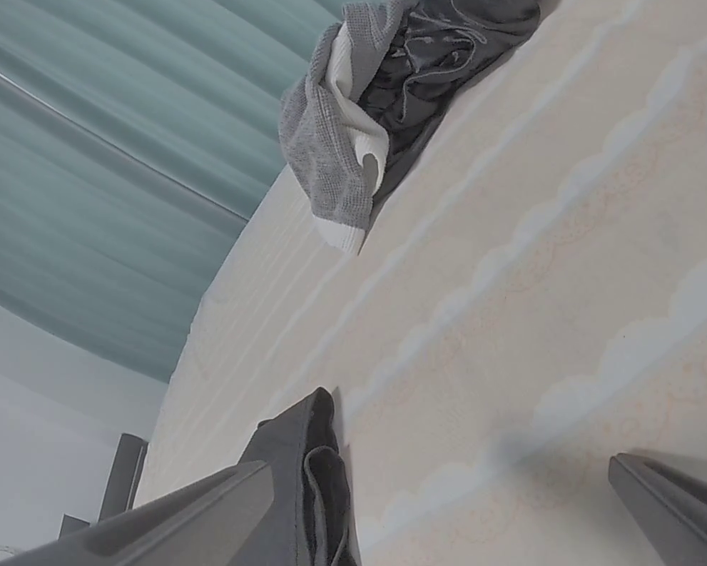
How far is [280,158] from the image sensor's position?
1.651 meters

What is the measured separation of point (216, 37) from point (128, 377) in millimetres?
2317

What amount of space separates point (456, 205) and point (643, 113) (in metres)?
0.116

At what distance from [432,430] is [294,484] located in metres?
0.084

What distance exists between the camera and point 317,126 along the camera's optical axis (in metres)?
0.289

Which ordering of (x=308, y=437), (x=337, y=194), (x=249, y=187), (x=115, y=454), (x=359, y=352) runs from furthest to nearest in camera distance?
(x=115, y=454)
(x=249, y=187)
(x=337, y=194)
(x=359, y=352)
(x=308, y=437)

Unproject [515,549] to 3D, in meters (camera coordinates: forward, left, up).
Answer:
(0.093, -0.047, -0.085)

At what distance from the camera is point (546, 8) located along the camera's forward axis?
0.230 m

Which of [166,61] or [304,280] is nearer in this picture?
[304,280]

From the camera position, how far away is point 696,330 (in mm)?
74

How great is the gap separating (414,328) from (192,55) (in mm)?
1663

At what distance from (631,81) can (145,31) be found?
5.837 feet

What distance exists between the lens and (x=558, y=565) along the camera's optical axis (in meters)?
0.079

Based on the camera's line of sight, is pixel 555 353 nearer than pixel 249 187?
Yes

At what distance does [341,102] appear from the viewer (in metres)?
0.286

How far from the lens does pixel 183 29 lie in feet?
4.217

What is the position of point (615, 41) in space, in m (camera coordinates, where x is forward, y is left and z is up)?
(0.148, -0.138, 0.136)

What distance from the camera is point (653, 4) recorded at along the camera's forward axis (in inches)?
5.13

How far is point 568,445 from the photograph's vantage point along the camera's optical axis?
9.5cm

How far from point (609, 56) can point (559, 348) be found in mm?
163

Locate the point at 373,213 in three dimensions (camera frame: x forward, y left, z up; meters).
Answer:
(0.324, -0.017, 0.061)

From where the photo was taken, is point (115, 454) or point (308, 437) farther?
point (115, 454)

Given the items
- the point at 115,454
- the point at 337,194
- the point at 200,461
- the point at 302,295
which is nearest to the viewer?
the point at 337,194
